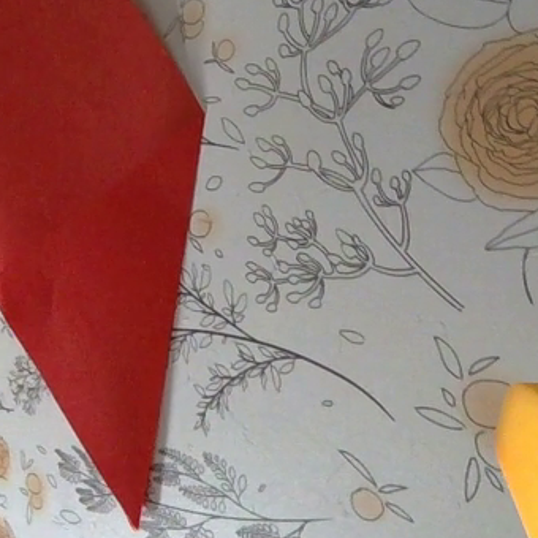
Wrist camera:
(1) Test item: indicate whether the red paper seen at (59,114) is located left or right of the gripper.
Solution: left
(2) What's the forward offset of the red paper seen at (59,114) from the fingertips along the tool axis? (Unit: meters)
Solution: 0.138 m
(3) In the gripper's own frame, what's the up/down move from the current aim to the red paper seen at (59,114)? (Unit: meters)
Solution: 0.002 m up
